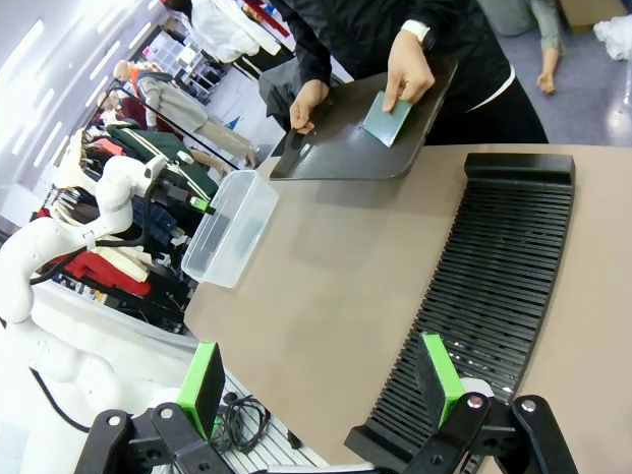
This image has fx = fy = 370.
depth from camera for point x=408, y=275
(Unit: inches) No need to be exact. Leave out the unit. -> 23
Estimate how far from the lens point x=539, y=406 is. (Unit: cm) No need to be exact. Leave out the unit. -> 9
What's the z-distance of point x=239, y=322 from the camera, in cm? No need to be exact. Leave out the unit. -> 87
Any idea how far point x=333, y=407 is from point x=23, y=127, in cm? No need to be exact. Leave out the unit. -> 564
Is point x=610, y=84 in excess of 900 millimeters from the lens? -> Yes
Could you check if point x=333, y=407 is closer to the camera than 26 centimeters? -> No
